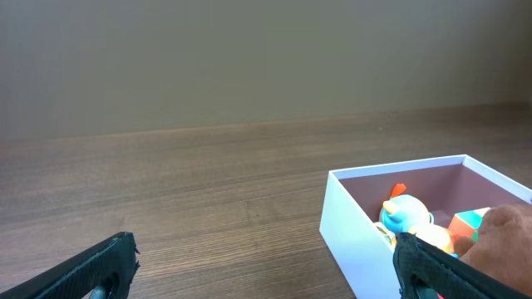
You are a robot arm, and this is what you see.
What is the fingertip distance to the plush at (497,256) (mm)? Something like 225 mm.
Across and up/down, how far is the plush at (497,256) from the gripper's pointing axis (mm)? Shift 184 mm right and 98 mm down.
